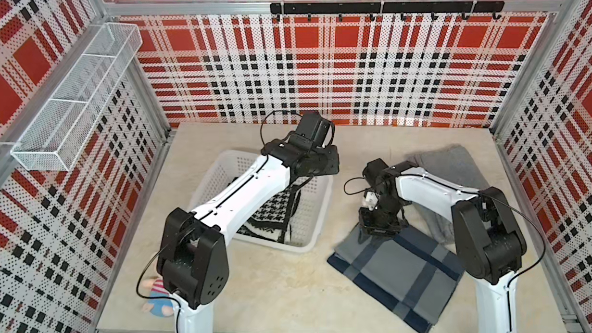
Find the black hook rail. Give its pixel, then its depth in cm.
(372, 8), 90.0 cm
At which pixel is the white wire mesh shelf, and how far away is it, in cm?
(54, 140), 69.7 cm
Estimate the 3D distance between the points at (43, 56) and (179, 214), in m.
0.527
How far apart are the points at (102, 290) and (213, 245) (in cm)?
65.6
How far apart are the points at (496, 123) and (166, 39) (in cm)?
110.8
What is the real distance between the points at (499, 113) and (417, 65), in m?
0.371
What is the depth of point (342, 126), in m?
1.268
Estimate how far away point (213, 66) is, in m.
1.088
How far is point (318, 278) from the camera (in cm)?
90.4
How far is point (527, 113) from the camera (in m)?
1.111
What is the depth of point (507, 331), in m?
0.613
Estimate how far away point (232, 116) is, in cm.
126.5
